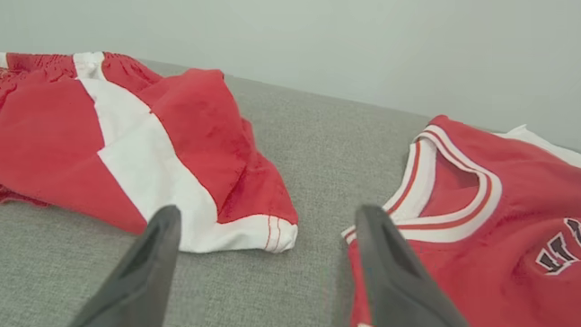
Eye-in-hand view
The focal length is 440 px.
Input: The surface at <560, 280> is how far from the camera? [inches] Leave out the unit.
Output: 9.1
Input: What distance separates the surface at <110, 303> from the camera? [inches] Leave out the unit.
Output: 2.9
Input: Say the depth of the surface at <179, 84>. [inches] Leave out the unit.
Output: 10.4
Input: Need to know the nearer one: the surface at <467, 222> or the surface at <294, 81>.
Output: surface at <467, 222>
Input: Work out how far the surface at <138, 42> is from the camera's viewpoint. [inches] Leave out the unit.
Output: 24.1
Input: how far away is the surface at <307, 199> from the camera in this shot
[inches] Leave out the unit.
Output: 10.8
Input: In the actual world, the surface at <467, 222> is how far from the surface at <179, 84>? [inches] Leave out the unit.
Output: 7.4
